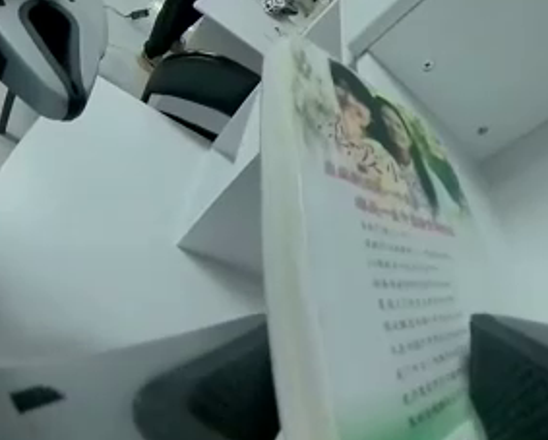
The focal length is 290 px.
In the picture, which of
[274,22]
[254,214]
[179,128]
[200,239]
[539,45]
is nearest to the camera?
[539,45]

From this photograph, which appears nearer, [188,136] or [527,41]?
[527,41]

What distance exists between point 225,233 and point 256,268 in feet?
0.47

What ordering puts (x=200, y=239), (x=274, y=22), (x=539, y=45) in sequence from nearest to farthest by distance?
1. (x=539, y=45)
2. (x=200, y=239)
3. (x=274, y=22)

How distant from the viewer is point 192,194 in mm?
666

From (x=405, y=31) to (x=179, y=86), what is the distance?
59.1 cm

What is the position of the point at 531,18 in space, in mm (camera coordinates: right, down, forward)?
(228, -187, 158)

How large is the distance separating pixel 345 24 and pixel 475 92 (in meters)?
0.16

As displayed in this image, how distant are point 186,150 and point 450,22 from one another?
62.5 cm

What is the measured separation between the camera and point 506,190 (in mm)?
282

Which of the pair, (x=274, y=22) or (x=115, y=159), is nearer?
(x=115, y=159)

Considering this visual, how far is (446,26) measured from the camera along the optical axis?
0.19 metres

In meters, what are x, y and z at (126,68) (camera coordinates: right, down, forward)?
(-0.809, -0.736, 1.423)

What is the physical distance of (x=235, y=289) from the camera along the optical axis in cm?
62.4

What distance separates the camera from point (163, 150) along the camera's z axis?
2.194 feet

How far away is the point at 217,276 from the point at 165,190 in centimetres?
20.6

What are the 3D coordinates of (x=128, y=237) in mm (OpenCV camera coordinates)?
(-269, 36, 558)

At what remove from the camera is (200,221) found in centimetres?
53.7

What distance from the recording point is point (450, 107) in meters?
0.26

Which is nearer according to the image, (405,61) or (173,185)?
(405,61)

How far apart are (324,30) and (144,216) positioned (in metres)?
0.49

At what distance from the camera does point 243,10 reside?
110.1cm

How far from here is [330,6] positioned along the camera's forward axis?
0.41 meters
